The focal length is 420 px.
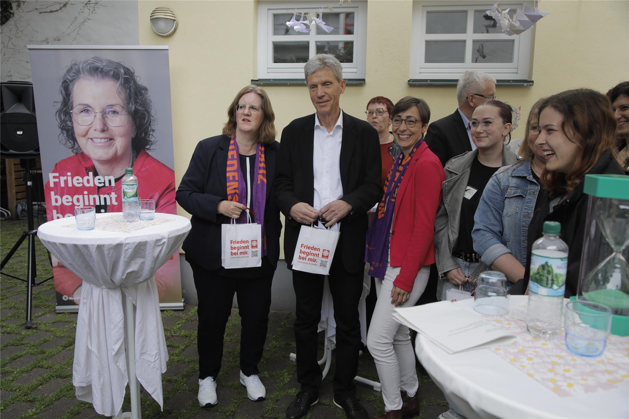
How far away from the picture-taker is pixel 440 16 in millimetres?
4004

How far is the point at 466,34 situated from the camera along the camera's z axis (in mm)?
3973

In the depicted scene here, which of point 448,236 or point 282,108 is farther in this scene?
point 282,108

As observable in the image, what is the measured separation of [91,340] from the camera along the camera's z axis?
2.20m

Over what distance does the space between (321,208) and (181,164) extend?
95.5 inches

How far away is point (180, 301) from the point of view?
14.1 ft

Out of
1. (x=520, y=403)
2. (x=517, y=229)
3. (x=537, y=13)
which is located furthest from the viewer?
(x=537, y=13)

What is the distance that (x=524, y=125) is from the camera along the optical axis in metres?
3.90

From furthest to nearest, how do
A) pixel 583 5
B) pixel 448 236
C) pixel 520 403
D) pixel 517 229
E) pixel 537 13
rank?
pixel 583 5, pixel 537 13, pixel 448 236, pixel 517 229, pixel 520 403

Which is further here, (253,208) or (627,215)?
(253,208)

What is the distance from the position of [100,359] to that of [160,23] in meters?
3.22

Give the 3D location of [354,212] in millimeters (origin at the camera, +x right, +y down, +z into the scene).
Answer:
(227, 20, 2426)

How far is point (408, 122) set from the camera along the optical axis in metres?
2.38

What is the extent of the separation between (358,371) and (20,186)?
920 cm

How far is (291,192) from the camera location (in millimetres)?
2549

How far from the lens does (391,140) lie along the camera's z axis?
11.5 feet

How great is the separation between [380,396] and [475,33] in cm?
329

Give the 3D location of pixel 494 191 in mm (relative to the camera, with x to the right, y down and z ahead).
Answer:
(884, -89, 2082)

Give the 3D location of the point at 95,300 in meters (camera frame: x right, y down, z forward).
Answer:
(-1.13, 0.47, 2.19)

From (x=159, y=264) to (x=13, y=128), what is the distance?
313 centimetres

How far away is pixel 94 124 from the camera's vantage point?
12.8ft

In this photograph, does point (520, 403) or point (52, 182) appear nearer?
point (520, 403)

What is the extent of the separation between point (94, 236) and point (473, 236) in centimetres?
185
